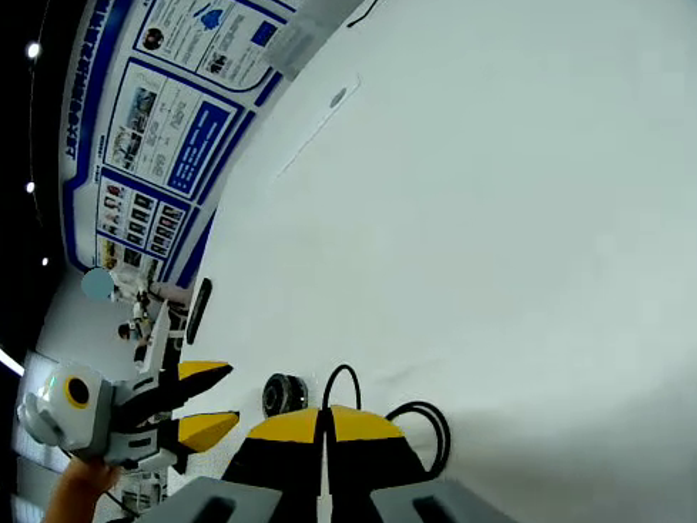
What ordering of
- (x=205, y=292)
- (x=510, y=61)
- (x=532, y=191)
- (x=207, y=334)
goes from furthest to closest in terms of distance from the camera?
(x=205, y=292) > (x=207, y=334) > (x=510, y=61) > (x=532, y=191)

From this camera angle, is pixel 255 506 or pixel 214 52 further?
pixel 214 52

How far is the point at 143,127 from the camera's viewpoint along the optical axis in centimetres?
181.2

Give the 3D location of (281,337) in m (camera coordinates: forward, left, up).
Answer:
(0.278, 0.063, -0.072)

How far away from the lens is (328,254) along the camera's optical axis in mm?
266

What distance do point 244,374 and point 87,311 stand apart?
170.94 inches

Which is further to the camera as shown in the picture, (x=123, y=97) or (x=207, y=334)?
(x=123, y=97)

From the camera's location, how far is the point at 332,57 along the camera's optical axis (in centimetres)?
58.7

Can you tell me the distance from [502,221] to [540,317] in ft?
0.18

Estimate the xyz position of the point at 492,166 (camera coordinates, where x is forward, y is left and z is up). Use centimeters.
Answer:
(15.6, -8.4, 5.5)

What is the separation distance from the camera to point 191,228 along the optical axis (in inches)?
106.98

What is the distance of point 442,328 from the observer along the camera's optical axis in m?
0.15

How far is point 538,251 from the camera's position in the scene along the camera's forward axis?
11.8 cm

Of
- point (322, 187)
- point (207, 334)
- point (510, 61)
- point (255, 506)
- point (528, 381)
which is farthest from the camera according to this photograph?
point (207, 334)

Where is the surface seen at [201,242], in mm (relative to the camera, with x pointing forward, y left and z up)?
(2895, 1529, 200)

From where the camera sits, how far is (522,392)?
10.0 centimetres

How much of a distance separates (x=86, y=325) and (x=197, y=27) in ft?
12.55

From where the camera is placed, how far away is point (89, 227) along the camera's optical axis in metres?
2.47

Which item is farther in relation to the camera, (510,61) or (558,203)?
(510,61)

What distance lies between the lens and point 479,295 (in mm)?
136

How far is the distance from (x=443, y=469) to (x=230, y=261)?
0.54 m

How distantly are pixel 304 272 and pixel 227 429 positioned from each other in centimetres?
16.1

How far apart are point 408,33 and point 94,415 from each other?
54.8 cm
